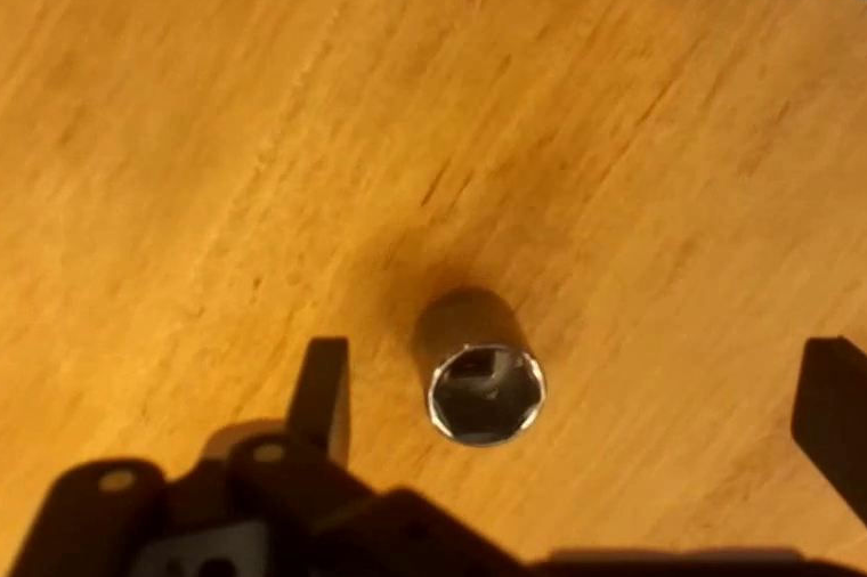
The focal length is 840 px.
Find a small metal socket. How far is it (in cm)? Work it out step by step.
Pixel: (485, 390)
Edges: (438, 298), (509, 439)
Apparent size = sqrt((509 - 438)^2 + (439 - 298)^2) = 158 px
True size: about 3.6 cm
Depth = focal length * true size / apparent size = 840 * 3.6 / 158 = 19.1 cm
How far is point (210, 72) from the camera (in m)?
0.175
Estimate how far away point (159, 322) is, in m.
0.194
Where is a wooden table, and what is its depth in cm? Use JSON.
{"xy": [38, 146], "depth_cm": 17.7}
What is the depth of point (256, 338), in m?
0.198
